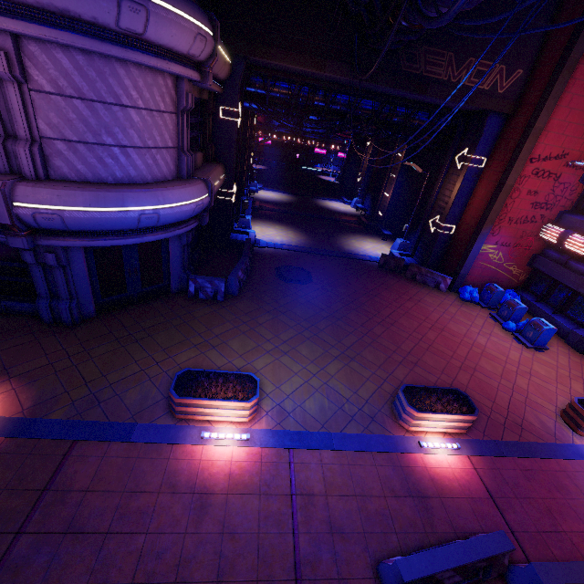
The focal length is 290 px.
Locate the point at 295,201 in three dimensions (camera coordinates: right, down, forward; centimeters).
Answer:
(34, -970, 3120)

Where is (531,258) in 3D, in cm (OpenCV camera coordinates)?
(1379, -192, 1681)

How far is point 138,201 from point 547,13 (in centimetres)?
1913

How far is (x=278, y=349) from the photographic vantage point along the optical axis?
10516 mm

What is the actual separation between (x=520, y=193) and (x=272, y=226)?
15.2m

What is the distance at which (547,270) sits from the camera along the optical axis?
15945 millimetres

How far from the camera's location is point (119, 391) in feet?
26.2

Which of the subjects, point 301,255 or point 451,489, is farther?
point 301,255

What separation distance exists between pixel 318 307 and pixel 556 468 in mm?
9187

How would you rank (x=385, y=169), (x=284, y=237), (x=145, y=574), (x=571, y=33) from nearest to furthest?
1. (x=145, y=574)
2. (x=571, y=33)
3. (x=284, y=237)
4. (x=385, y=169)

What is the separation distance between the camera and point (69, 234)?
8.20 metres

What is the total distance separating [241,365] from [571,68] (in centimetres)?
1792

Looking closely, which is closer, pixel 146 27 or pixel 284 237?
pixel 146 27

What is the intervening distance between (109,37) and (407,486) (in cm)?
1263

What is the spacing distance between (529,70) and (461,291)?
1103 centimetres

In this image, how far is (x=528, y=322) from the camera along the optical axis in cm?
1382

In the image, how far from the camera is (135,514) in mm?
5723

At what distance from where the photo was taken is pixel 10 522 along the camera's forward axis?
5312 mm

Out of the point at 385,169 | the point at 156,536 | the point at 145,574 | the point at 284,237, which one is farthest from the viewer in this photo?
the point at 385,169

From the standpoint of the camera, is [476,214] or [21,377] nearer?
[21,377]

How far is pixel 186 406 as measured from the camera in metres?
7.34

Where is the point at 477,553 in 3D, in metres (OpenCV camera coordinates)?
(3.41, 4.79, 5.36)

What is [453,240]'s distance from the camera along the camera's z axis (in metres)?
18.1
